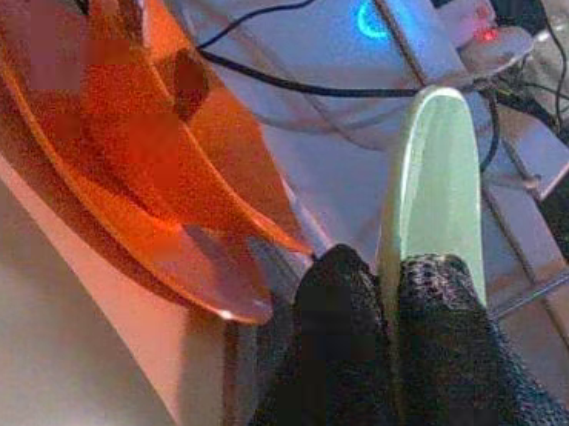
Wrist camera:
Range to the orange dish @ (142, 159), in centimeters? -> Depth: 29.7 centimeters.
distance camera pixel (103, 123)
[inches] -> 11.8 inches.
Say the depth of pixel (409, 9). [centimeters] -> It's about 52.2 centimeters away.
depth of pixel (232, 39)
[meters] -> Pixel (232, 39) sits about 0.540 meters away.
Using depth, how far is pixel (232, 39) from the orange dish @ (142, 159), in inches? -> They're about 10.8 inches apart.
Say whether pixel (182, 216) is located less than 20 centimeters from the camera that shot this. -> No
